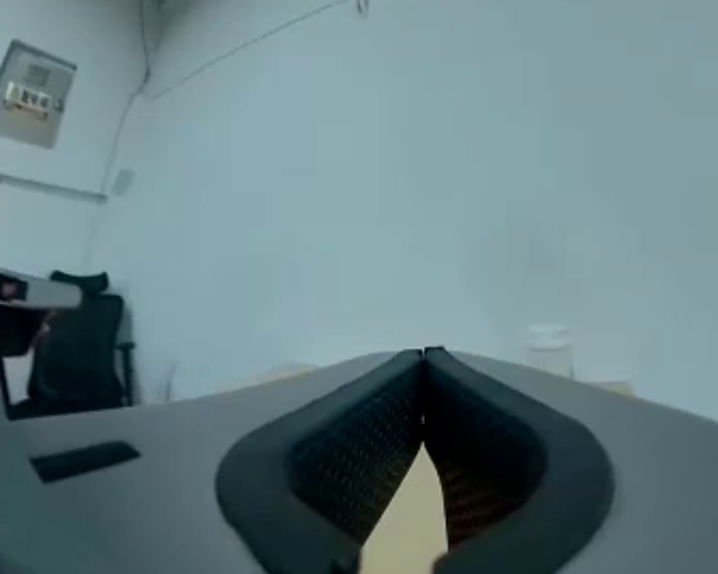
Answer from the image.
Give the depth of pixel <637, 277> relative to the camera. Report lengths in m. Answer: 0.614 m.
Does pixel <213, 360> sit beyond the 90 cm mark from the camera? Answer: Yes.
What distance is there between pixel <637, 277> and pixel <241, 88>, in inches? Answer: 63.9 in.
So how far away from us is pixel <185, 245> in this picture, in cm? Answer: 145.6 cm.
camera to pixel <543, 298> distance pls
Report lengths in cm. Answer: 73.8 cm.
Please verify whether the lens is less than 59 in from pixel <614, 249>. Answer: Yes.
